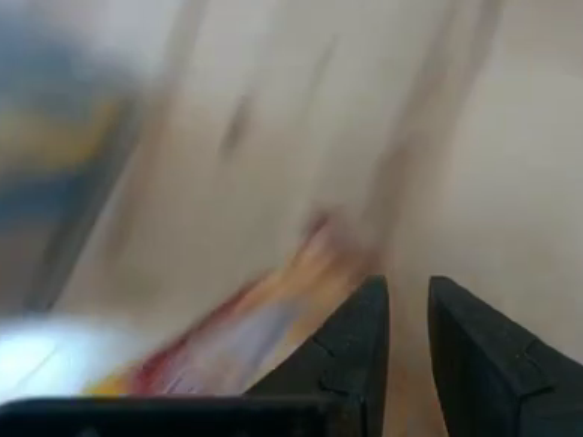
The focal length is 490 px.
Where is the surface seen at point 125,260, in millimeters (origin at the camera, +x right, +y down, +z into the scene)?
(-66, 17, 209)

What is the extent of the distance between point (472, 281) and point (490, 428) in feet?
0.263

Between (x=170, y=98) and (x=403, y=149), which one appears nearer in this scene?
(x=403, y=149)

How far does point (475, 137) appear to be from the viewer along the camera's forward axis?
14.4 centimetres

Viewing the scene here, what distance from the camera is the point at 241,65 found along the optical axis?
0.631 feet

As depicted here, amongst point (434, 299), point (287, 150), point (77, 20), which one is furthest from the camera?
point (77, 20)

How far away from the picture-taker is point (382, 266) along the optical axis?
0.506ft

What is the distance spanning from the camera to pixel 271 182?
0.179m

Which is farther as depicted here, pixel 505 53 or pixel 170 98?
pixel 170 98

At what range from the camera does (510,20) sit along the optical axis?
142 millimetres

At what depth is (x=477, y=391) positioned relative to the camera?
0.229 feet

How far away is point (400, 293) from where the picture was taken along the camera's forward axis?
0.493 ft

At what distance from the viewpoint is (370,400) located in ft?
0.212

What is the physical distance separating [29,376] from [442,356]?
203 millimetres

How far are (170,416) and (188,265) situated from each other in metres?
0.159

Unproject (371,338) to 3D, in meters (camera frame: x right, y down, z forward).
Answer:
(0.012, 0.018, 0.074)

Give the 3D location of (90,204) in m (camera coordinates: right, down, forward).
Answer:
(-0.081, -0.006, 0.213)

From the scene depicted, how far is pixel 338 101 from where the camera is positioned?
0.169 meters

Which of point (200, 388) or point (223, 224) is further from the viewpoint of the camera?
point (223, 224)

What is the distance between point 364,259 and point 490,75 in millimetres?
70

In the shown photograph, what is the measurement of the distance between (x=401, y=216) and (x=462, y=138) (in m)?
0.031

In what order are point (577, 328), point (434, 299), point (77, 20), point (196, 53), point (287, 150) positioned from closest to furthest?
point (434, 299) < point (577, 328) < point (287, 150) < point (196, 53) < point (77, 20)

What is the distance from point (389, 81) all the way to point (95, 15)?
0.498ft
